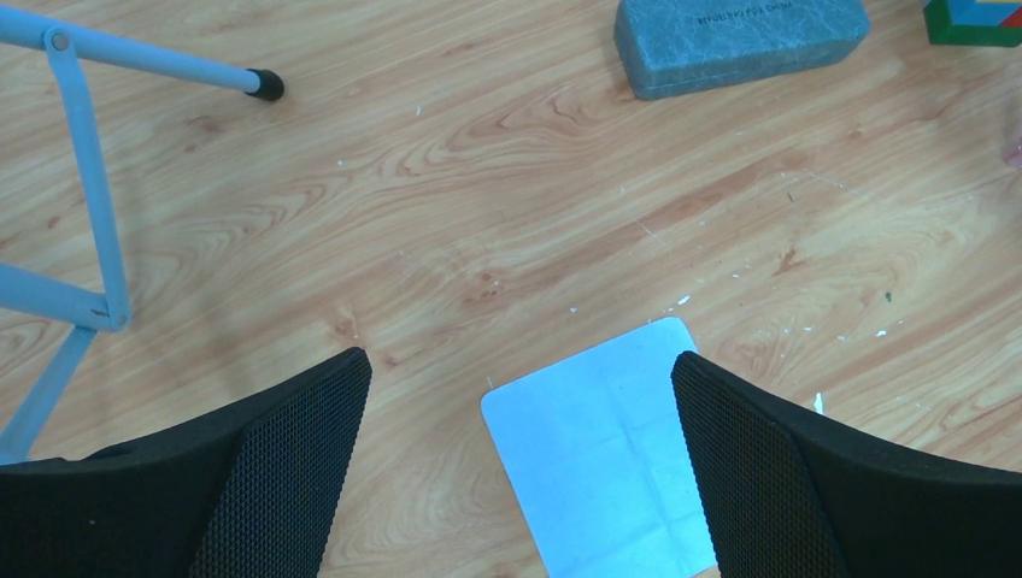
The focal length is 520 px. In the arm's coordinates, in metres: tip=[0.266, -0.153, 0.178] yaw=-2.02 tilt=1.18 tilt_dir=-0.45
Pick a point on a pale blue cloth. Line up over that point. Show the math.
Pale blue cloth: at (583, 424)
Where the gripper would land: (518, 410)
Error right in the picture ≈ 0.038 m
Error up in the picture ≈ -0.008 m
Picture right, in the arm's axes = (cos(yaw), sin(yaw)) = (cos(-2.02), sin(-2.02)) = (-0.434, -0.901)
Picture up, in the arm's axes = (-sin(yaw), cos(yaw)) = (0.901, -0.434)
Move = error right · picture right + error up · picture up = 0.038 · (-0.434, -0.901) + (-0.008) · (0.901, -0.434) = (-0.024, -0.031) m
New position = tip + move = (0.266, -0.153) + (-0.024, -0.031) = (0.242, -0.184) m
Distance to move = √((-0.024)² + (-0.031)²) = 0.039 m
Lined up before moving (within 0.02 m)? 0.039 ≥ 0.02, so no
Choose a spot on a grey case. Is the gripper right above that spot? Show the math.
Grey case: at (697, 45)
Where the gripper would land: (518, 410)
Error right in the picture ≈ 0.110 m
Error up in the picture ≈ 0.230 m
Picture right, in the arm's axes = (cos(yaw), sin(yaw)) = (cos(-2.02), sin(-2.02)) = (-0.434, -0.901)
Picture up, in the arm's axes = (-sin(yaw), cos(yaw)) = (0.901, -0.434)
Move = error right · picture right + error up · picture up = 0.110 · (-0.434, -0.901) + 0.230 · (0.901, -0.434) = (0.159, -0.199) m
New position = tip + move = (0.266, -0.153) + (0.159, -0.199) = (0.425, -0.352) m
Distance to move = √(0.159² + (-0.199)²) = 0.255 m
Lined up (within 0.02 m)? 0.255 ≥ 0.02, so no
